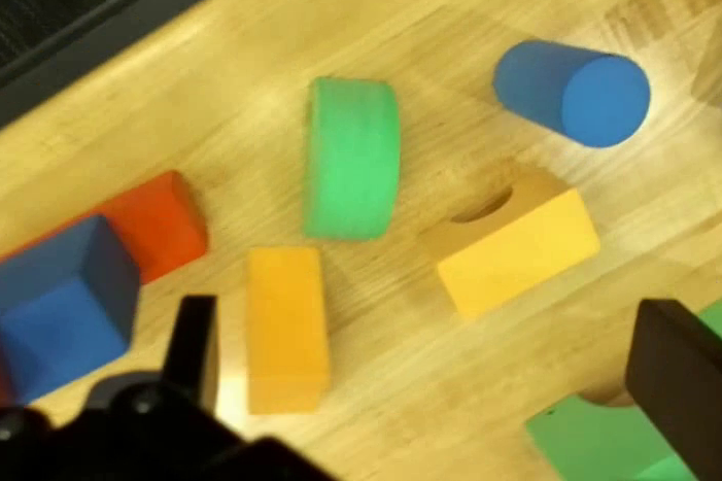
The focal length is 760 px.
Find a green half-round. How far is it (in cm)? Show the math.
Position in the image: (351, 160)
Endpoints: (348, 239), (358, 80)
Apparent span = sqrt((358 - 348)^2 + (239 - 80)^2) = 159 px
Actual span ≈ 7.6 cm
Depth = focal length * actual span / apparent span = 760 * 7.6 / 159 = 36.3 cm
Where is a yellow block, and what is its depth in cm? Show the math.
Position in the image: (287, 323)
Endpoints: (281, 246), (290, 413)
Apparent span = sqrt((290 - 281)^2 + (413 - 246)^2) = 167 px
Actual span ≈ 9.0 cm
Depth = focal length * actual span / apparent span = 760 * 9.0 / 167 = 41.0 cm
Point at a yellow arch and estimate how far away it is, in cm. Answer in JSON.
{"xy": [518, 253], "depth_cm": 36.7}
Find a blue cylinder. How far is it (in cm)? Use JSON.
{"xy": [602, 98], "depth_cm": 30.1}
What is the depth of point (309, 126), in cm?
37.1
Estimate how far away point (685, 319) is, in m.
0.146
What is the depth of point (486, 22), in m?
0.364
